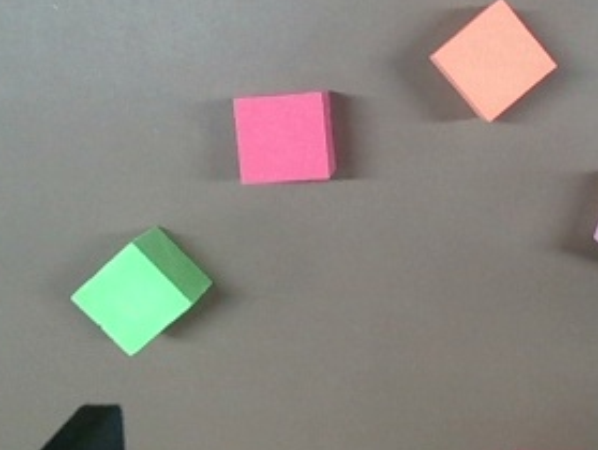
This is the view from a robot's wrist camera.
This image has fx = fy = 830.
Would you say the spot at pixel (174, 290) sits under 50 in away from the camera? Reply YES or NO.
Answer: YES
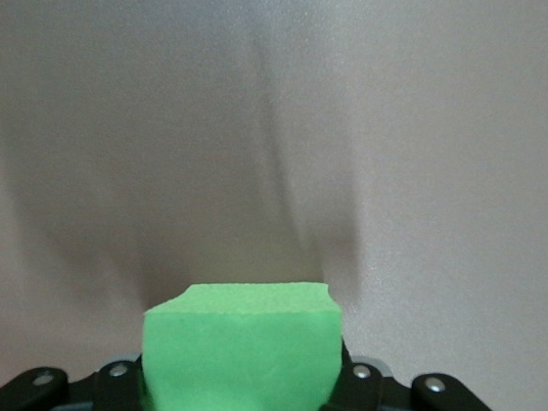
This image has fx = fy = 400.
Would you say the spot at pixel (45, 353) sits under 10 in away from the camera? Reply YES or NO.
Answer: YES
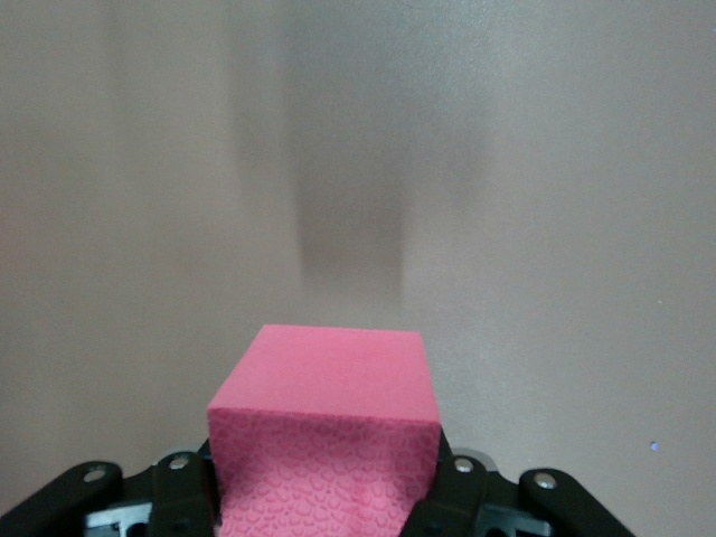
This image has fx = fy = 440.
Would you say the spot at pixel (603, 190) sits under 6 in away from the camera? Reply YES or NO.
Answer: NO
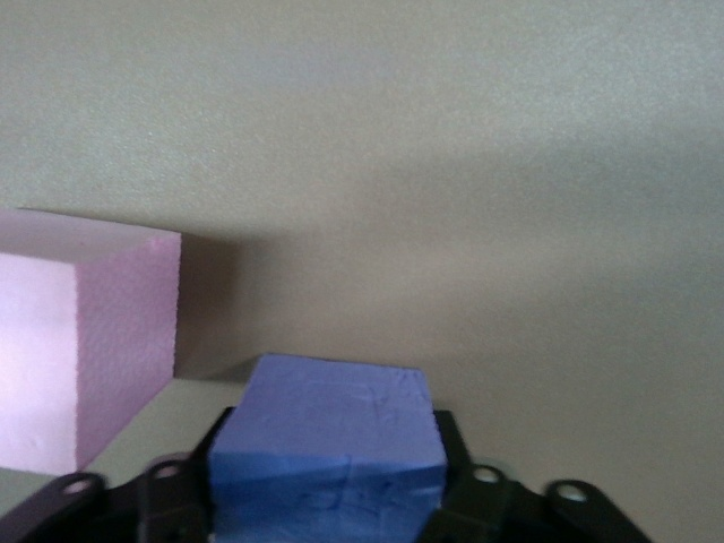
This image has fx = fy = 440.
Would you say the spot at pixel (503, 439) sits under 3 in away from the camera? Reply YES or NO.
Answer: NO
